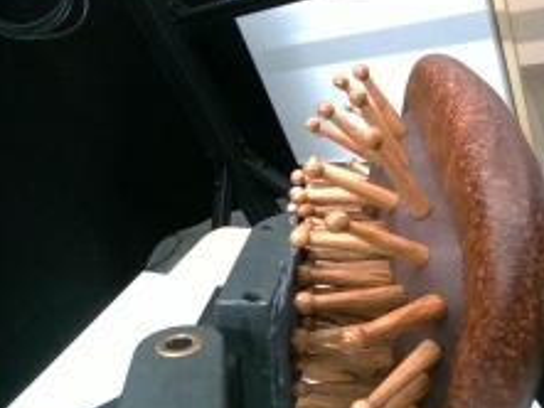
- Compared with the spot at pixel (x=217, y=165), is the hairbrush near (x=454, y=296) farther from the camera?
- No
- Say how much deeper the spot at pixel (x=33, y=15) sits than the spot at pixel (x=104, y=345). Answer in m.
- 0.84 m
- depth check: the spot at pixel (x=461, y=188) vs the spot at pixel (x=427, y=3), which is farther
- The spot at pixel (x=427, y=3)
